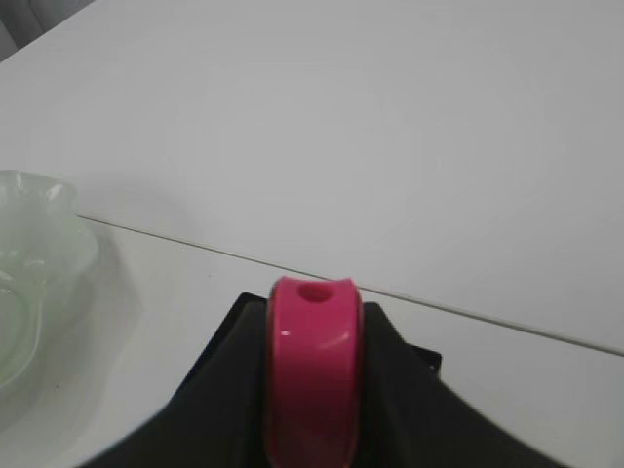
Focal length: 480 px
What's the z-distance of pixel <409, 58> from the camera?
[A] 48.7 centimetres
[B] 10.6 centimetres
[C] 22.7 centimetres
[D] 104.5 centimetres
A

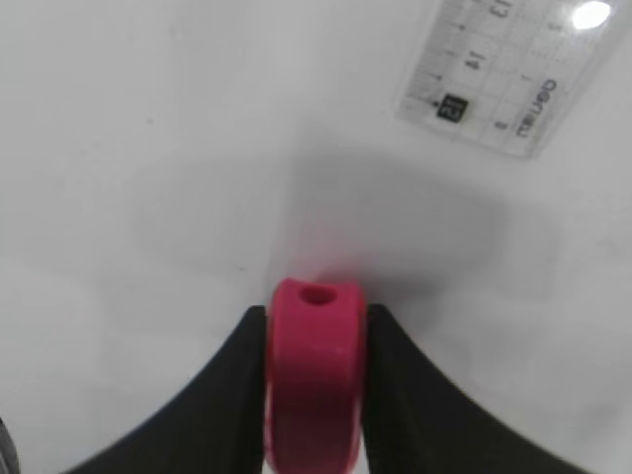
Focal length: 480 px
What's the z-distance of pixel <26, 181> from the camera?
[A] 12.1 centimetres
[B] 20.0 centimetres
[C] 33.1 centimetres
A

